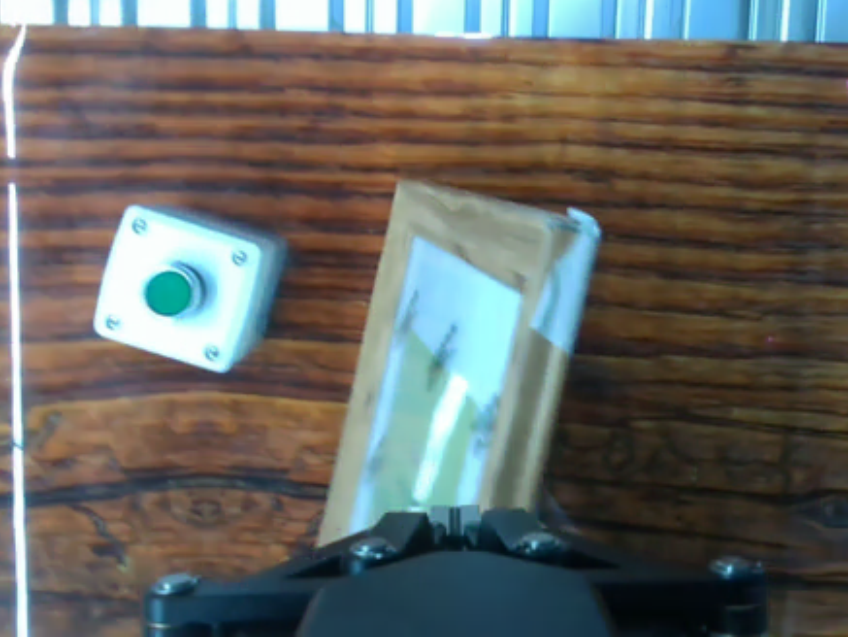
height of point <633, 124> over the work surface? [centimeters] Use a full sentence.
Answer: Relative to the work surface, the height of point <633, 124> is 0 cm.
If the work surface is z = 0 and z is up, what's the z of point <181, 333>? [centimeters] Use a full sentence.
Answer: Measured up from the work surface, point <181, 333> is at 8 cm.
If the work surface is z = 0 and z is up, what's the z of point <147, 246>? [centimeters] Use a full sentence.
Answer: Relative to the work surface, the height of point <147, 246> is 8 cm.
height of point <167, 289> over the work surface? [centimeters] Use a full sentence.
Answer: Measured up from the work surface, point <167, 289> is at 8 cm.
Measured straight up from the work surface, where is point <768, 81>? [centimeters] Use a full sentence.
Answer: Point <768, 81> is 0 cm above the work surface.
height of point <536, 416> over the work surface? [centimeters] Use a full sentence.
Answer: Measured up from the work surface, point <536, 416> is at 25 cm.
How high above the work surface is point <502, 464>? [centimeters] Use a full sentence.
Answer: Measured up from the work surface, point <502, 464> is at 25 cm.
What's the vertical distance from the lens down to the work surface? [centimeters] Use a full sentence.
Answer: The camera is 52 cm above the work surface.
